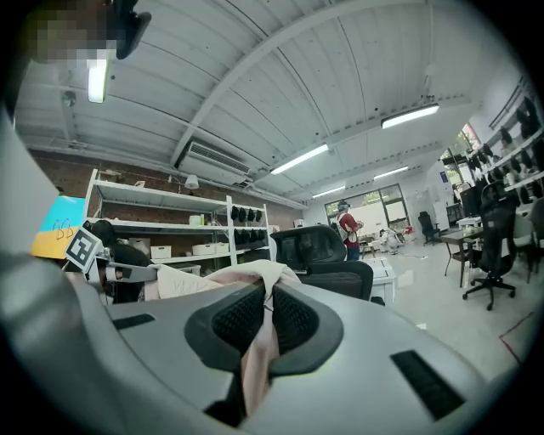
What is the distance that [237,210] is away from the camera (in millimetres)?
2267

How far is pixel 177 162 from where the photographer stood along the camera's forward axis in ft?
6.826

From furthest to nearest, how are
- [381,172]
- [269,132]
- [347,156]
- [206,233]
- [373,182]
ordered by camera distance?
[373,182]
[381,172]
[347,156]
[206,233]
[269,132]

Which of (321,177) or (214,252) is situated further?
(321,177)

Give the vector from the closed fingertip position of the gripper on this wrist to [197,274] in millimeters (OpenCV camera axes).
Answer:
(-945, 709, 1344)

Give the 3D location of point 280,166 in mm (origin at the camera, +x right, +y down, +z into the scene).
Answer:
(197, -1001, 2462)

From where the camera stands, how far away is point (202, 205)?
2.047 meters

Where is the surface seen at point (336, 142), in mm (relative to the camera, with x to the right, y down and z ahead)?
(1233, -1402, 2089)

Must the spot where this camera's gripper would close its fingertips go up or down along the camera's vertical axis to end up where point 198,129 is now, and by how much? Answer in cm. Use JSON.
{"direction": "up", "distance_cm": 127.3}

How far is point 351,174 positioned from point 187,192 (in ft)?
14.986

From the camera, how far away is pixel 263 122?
1804 mm

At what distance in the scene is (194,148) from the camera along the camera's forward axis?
1741 mm

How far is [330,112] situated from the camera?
1.657m

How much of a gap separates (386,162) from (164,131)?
5466mm

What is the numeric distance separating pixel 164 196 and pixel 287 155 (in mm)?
2501

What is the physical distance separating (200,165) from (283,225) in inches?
135.64

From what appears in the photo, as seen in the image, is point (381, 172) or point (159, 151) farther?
point (381, 172)

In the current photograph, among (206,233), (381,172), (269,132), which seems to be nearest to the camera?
(269,132)

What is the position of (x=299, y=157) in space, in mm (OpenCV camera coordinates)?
(527, -1082, 2222)

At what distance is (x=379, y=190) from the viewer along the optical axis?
411.2cm

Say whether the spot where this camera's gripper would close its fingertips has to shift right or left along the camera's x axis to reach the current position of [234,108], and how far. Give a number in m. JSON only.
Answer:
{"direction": "left", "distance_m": 0.514}

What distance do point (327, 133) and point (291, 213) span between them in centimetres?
372.1

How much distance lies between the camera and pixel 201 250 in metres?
1.645

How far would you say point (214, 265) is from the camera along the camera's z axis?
2303mm

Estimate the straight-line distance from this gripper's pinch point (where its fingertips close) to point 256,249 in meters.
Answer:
2.445

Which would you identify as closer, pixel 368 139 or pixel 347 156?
pixel 368 139

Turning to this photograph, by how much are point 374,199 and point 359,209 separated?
2.323 ft
